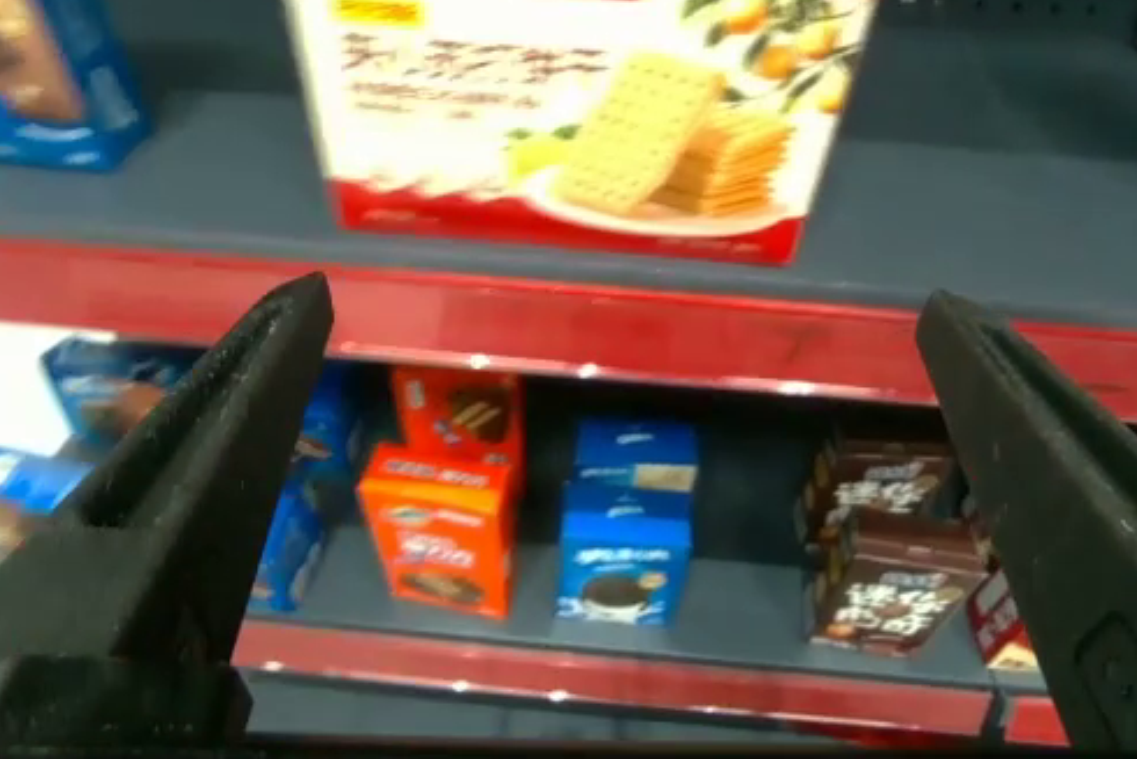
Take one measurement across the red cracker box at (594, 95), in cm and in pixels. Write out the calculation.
Actual size ~ 20.1 cm
Opposite edges: (305, 95), (850, 95)
Size in the image = 850 - 305 = 545 px
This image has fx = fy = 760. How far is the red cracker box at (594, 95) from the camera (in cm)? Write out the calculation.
Depth = focal length * actual size / size in the image = 760 * 20.1 / 545 = 28.0 cm
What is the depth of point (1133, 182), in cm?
38.4
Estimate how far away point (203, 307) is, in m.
0.33
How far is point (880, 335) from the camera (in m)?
0.31
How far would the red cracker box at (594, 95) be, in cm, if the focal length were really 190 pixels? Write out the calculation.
Depth = focal length * actual size / size in the image = 190 * 20.1 / 545 = 7.0 cm
